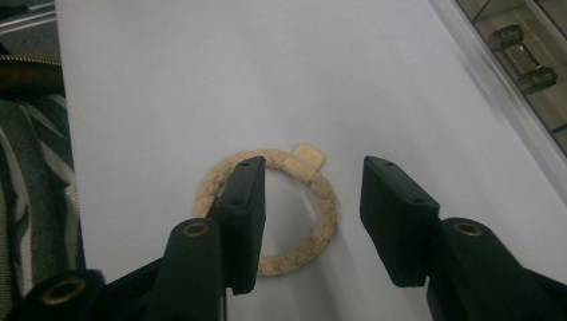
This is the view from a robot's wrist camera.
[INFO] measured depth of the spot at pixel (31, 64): 22.0 centimetres
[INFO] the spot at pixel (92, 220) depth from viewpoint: 12.5 centimetres
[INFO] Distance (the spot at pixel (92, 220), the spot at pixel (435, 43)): 19.2 centimetres
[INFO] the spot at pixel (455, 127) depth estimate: 14.2 centimetres
